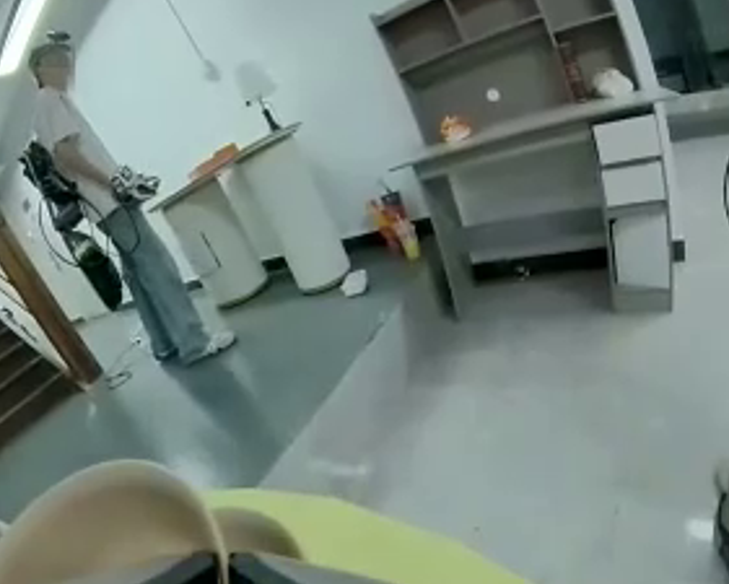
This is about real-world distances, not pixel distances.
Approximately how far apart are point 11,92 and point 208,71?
7.709 ft

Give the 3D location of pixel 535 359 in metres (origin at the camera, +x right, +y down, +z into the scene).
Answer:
(0.596, 0.214, 1.385)

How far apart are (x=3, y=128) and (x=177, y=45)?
8.978 ft

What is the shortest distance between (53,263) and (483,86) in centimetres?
467.5

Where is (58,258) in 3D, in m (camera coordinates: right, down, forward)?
(-3.343, -0.517, 3.542)

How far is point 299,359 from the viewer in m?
1.348

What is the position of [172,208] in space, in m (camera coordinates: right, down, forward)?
(-1.024, -0.494, 2.002)

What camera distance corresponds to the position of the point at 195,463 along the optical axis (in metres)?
0.970

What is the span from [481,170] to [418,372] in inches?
35.00

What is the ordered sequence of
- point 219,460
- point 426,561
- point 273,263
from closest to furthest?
point 426,561, point 219,460, point 273,263

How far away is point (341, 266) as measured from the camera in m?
1.888

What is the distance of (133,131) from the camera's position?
241.7cm

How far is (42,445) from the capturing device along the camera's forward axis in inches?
53.20

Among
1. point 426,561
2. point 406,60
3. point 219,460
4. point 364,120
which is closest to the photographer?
point 426,561

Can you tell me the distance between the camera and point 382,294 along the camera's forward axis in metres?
1.612

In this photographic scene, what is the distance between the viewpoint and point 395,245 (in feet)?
6.422

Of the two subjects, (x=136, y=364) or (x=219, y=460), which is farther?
(x=136, y=364)

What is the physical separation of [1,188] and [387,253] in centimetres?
481.0

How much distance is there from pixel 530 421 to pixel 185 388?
4.086 feet

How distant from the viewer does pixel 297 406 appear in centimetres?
109.4

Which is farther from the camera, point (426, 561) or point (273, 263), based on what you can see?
point (273, 263)

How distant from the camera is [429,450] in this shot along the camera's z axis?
115.9 centimetres

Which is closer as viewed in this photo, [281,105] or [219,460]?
[219,460]
